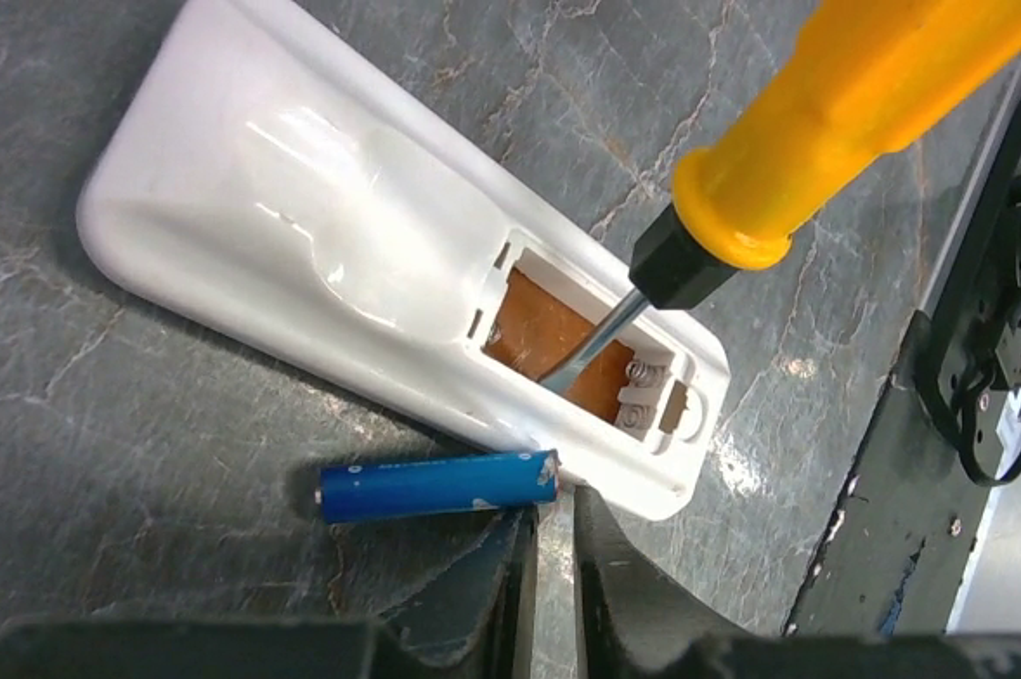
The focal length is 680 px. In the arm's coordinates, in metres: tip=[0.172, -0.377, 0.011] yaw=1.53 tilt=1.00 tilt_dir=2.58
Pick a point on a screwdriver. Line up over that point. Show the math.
Screwdriver: at (874, 70)
Going straight down, the gripper lands at: (531, 501)
Gap right in the image ≈ -0.023 m, after correcting for the viewing angle (in raw pixels, the point is right of the landing spot)
Gap up in the image ≈ 0.057 m
Image right, in the arm's axes = (cos(yaw), sin(yaw)) = (cos(1.53), sin(1.53)) = (0.041, 0.999)
Image up, in the arm's axes = (-sin(yaw), cos(yaw)) = (-0.999, 0.041)
Move = gap right × image right + gap up × image up = -0.023 × (0.041, 0.999) + 0.057 × (-0.999, 0.041) = (-0.058, -0.021) m
Target = tip + move = (0.172, -0.377) + (-0.058, -0.021) = (0.114, -0.398) m
Distance to move = √((-0.058)² + (-0.021)²) = 0.062 m
Lined up before moving (within 0.02 m)? 0.062 ≥ 0.02, so no
